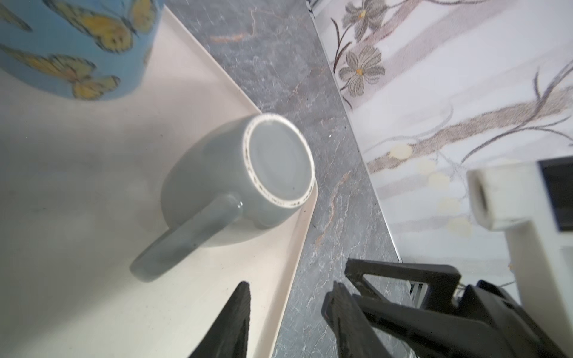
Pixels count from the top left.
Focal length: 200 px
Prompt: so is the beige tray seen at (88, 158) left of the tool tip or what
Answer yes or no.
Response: Yes

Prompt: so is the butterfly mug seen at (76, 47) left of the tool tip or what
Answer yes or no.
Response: Yes

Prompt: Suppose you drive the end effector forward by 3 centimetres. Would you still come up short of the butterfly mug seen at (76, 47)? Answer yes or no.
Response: Yes

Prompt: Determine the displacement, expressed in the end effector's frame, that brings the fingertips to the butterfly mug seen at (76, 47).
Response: Shift 11.1 centimetres to the left, 9.7 centimetres up and 5.8 centimetres forward.

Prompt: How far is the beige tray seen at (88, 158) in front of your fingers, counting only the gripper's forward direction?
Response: Estimated 6.0 centimetres.

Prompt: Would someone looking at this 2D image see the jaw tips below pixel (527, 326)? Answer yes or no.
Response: No.

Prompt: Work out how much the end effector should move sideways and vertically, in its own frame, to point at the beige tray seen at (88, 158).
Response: To line the gripper up with the beige tray seen at (88, 158) in its own frame, it should move 13.3 centimetres to the left and 3.9 centimetres up.

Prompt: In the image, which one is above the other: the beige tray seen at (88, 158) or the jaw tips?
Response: In the image, the beige tray seen at (88, 158) is above the jaw tips.

